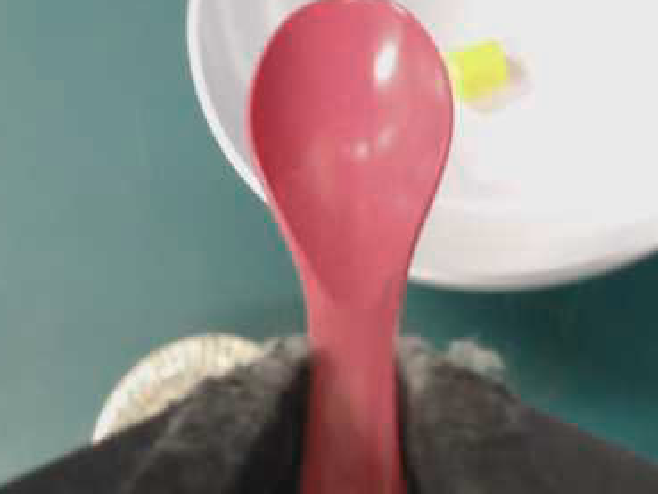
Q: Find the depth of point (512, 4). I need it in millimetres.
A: 332 millimetres
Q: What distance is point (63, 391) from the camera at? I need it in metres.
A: 0.329 metres
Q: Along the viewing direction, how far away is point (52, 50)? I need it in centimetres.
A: 37.5 centimetres
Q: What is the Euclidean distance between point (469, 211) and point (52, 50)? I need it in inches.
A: 6.0 inches
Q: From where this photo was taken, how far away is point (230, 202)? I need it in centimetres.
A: 34.2 centimetres
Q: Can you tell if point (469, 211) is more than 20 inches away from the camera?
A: no
